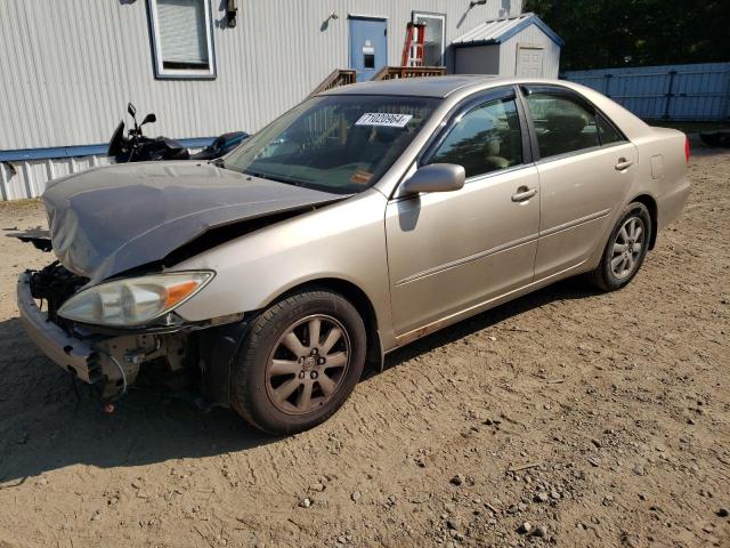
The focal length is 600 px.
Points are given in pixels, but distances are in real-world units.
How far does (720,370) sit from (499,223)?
1591 millimetres

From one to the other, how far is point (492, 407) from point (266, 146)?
220 centimetres

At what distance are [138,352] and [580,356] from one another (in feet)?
8.76

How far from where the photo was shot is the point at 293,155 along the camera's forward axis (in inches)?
147

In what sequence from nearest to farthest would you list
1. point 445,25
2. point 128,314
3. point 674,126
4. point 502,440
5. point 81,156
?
1. point 128,314
2. point 502,440
3. point 81,156
4. point 445,25
5. point 674,126

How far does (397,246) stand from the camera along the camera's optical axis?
10.3 ft

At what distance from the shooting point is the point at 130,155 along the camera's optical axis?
683cm

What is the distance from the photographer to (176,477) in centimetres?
273

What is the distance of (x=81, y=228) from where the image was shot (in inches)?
115

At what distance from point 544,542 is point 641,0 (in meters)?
29.3

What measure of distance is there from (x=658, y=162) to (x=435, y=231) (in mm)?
2527

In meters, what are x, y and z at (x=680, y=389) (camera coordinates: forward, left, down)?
(3.41, -1.79, 0.66)

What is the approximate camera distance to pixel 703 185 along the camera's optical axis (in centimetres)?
928

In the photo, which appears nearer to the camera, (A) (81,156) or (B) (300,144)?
(B) (300,144)

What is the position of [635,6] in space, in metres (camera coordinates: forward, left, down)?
(26.47, -11.92, -11.77)

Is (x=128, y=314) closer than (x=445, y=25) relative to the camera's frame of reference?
Yes

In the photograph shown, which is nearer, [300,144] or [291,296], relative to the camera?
[291,296]

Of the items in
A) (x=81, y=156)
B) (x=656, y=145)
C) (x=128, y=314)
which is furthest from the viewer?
(x=81, y=156)

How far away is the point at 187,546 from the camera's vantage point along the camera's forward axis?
2336 mm

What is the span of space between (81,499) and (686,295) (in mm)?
4457

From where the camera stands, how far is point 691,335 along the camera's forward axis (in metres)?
4.09

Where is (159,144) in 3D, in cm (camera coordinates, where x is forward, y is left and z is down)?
(678, 232, -146)

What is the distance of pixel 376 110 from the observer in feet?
12.0
